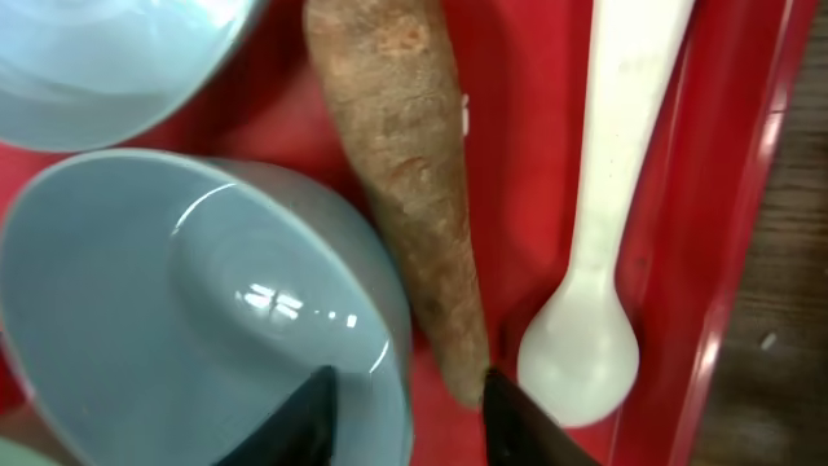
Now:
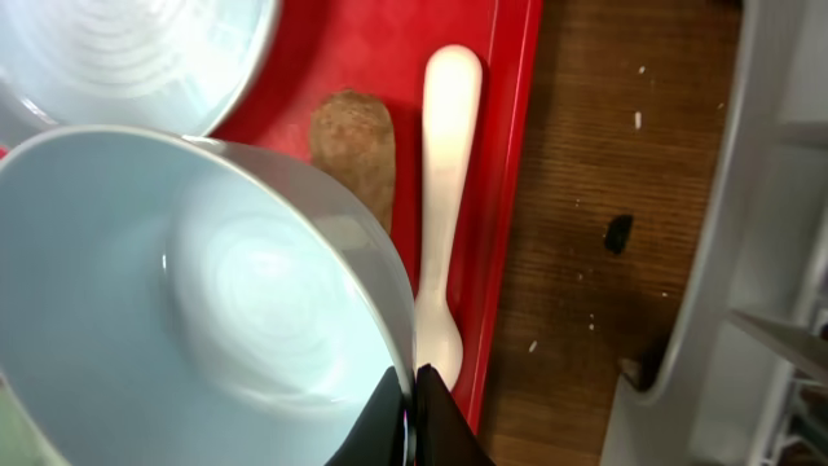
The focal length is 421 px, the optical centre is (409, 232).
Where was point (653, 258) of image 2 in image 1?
out of view
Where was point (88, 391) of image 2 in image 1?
out of view
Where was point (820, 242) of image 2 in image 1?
out of view
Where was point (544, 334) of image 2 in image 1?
[790, 325]
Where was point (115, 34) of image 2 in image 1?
out of view
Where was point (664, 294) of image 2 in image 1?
out of view
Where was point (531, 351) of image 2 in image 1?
[763, 351]
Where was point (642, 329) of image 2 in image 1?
out of view
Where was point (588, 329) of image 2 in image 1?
out of view
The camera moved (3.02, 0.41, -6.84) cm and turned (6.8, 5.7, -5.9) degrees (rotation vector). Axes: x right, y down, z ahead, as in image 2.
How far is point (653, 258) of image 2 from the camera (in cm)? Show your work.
Same point in image 1: out of view, so can't triangulate
Estimated depth ≈ 17.6 cm
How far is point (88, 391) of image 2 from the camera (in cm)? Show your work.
Same point in image 1: out of view, so can't triangulate
Estimated depth ≈ 13.1 cm
